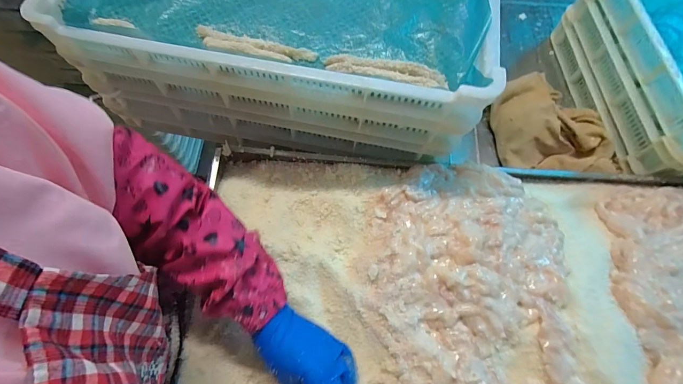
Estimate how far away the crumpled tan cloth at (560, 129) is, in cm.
56.2
